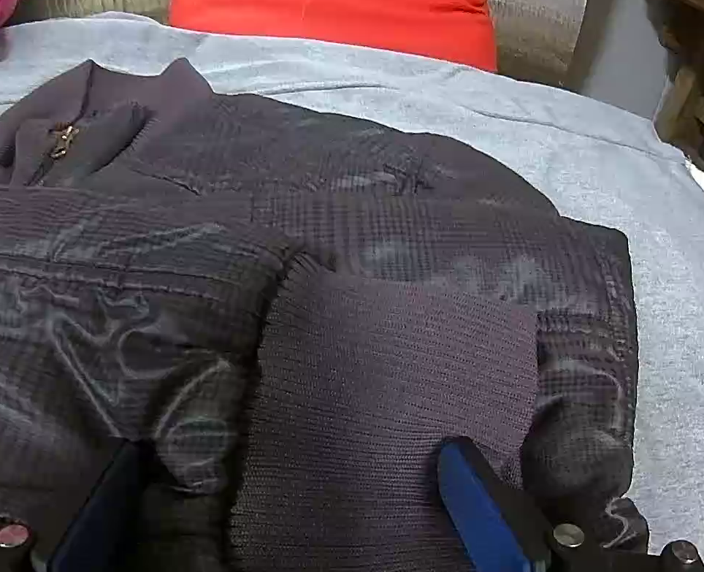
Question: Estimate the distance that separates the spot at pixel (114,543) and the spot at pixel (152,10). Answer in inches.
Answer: around 32.2 in

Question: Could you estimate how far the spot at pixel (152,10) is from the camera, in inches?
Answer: around 24.5 in

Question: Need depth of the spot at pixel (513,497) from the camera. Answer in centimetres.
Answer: around 8.2 cm

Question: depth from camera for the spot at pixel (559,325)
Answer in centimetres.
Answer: around 13.9 cm

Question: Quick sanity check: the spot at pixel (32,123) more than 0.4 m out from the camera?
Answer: no

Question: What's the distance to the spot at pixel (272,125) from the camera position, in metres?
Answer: around 0.221 m

